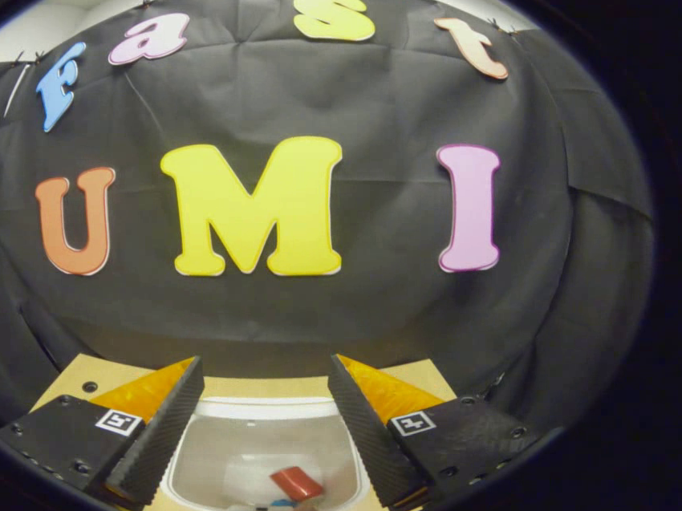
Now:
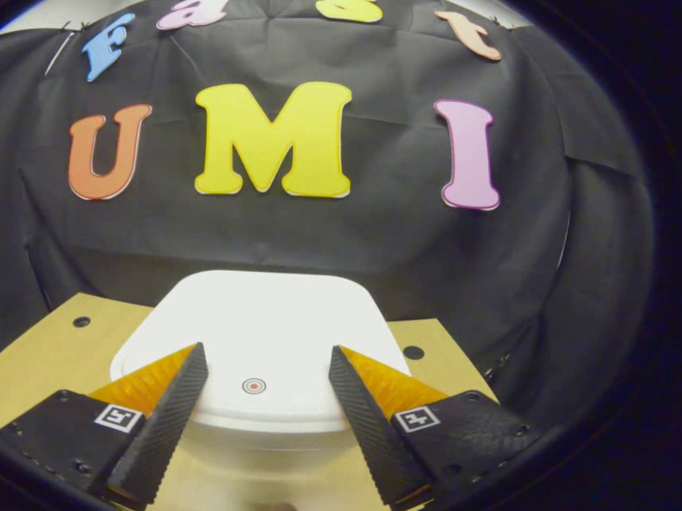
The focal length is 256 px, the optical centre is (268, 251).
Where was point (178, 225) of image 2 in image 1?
[165, 305]
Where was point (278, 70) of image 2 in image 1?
[253, 120]
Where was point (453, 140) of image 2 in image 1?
[455, 196]
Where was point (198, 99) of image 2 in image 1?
[163, 166]
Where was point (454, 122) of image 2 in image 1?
[458, 173]
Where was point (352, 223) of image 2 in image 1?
[345, 297]
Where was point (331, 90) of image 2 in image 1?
[318, 147]
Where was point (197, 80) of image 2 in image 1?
[159, 138]
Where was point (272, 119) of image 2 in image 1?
[250, 190]
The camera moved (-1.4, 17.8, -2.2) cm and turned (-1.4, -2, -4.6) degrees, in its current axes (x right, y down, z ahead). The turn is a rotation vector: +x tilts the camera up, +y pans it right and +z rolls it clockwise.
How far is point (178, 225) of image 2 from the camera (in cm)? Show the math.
Same point in image 1: (165, 305)
Lens distortion: too large to triangulate
Depth ≈ 57.7 cm
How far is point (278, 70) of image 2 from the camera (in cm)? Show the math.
Same point in image 1: (253, 120)
Lens distortion: too large to triangulate
Depth ≈ 44.9 cm
